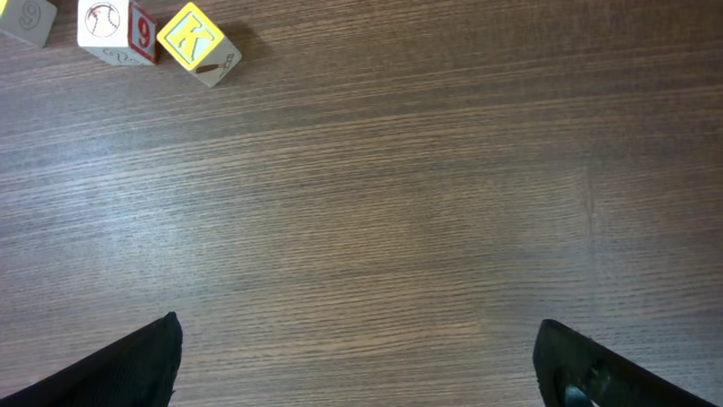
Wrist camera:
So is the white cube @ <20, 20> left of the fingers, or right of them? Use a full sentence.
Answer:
In the photo, the white cube @ <20, 20> is found to the left of the gripper.
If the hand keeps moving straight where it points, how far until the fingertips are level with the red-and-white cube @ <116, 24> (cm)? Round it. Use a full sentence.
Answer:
Along the tool axis, the red-and-white cube @ <116, 24> sits beyond the tool tip by 16 centimetres.
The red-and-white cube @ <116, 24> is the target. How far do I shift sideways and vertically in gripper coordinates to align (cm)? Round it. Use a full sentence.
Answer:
To line the gripper up with the red-and-white cube @ <116, 24> in its own frame, it should move 14 centimetres left and 8 centimetres up.
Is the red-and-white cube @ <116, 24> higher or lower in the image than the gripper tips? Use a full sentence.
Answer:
In the image, the red-and-white cube @ <116, 24> appears higher than the gripper tips.
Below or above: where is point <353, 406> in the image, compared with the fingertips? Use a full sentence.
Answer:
In the image, point <353, 406> is below the fingertips.
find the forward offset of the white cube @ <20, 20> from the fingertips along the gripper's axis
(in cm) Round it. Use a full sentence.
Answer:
Counting only the direction the gripper points, the white cube @ <20, 20> is ahead of the jaw tips by 18 centimetres.
